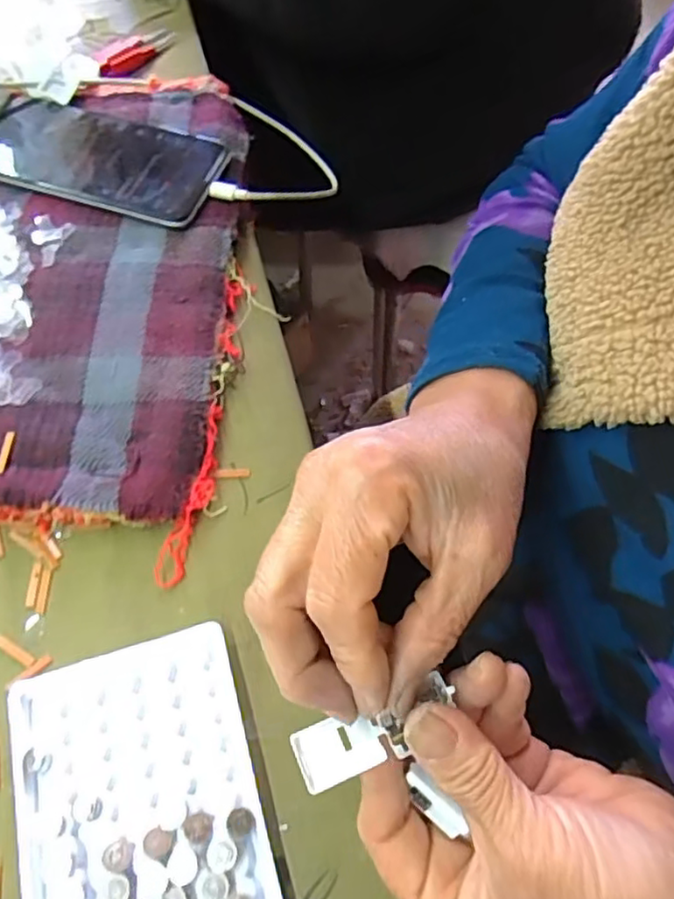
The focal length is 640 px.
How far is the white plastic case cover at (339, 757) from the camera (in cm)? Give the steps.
Edges: (298, 767), (382, 731)
Physical size ≈ 3.0 cm
Size in pixels = √((382 − 298)² + (767 − 731)²) = 91 px
Depth = focal length × physical size / size in pixels = 640 × 3.0 / 91 = 21.1 cm
